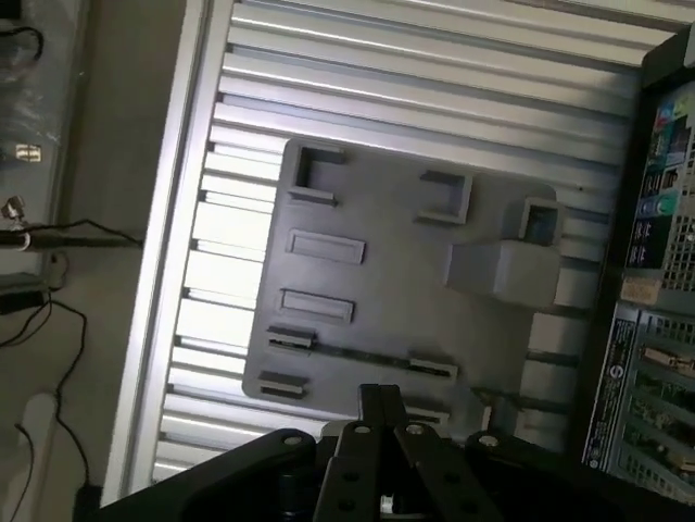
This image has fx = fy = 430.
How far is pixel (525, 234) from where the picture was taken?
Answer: 0.323 metres
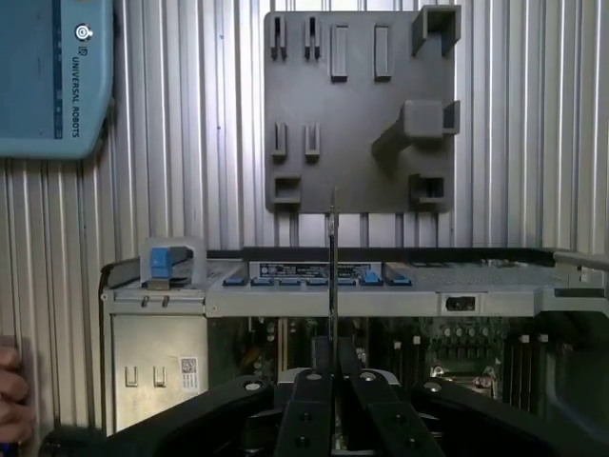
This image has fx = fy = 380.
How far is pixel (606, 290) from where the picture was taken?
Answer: 0.268 metres
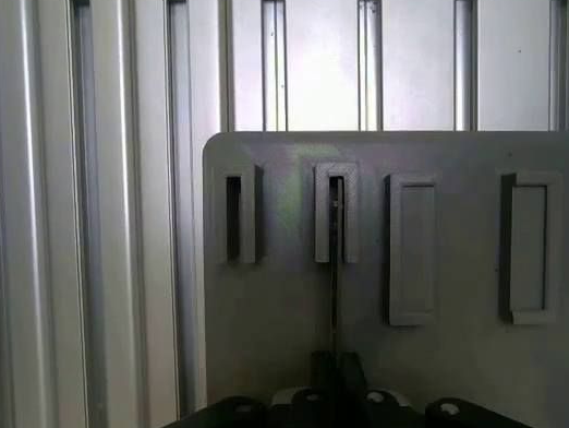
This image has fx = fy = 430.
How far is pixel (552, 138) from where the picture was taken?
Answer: 0.168 metres
